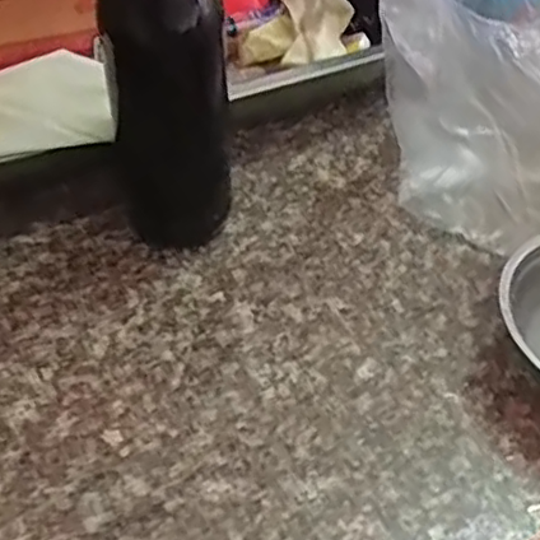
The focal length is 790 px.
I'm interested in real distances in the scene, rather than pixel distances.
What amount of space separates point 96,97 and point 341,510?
0.882 feet

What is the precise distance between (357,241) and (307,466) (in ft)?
0.498

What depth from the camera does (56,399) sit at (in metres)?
0.384

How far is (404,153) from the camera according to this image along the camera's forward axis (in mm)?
507

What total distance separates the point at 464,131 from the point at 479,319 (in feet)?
0.324

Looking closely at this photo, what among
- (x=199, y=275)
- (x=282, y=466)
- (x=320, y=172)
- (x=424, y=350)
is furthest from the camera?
(x=320, y=172)

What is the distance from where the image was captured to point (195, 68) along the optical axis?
1.370 feet

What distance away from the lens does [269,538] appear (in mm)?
333

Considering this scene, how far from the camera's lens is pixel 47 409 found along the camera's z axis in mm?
380

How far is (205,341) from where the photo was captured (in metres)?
0.409

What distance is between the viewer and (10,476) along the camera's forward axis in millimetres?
355

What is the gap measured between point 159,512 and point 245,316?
116mm

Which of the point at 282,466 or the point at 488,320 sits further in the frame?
the point at 488,320

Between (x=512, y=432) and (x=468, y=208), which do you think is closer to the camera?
(x=512, y=432)

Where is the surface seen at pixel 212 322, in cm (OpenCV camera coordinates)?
(-3.0, 2.8, 41.9)

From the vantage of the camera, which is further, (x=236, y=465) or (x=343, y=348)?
(x=343, y=348)

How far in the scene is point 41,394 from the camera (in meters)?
0.387

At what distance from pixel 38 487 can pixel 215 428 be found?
8.1 cm

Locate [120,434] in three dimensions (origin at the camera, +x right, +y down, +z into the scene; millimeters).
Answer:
(-69, 76, 369)

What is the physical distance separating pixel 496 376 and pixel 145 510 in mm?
179

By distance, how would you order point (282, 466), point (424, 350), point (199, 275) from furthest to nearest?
1. point (199, 275)
2. point (424, 350)
3. point (282, 466)

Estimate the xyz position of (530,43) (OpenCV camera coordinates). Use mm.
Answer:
(123, -106, 367)

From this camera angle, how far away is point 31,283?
44.1cm
